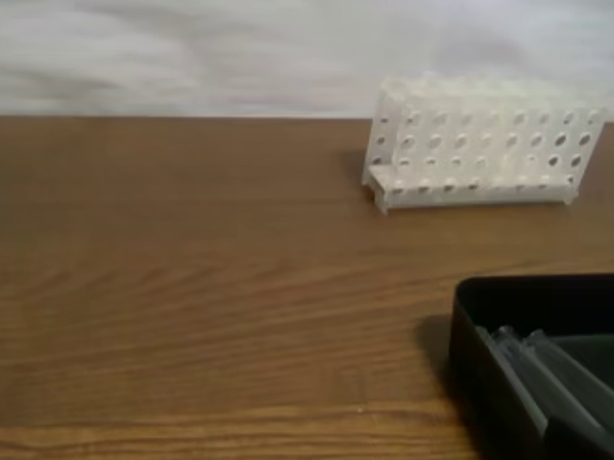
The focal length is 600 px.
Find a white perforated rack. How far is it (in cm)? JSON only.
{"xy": [481, 141], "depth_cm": 45.8}
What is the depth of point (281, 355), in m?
0.340
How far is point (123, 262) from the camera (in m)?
0.406
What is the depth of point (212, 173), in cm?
52.0
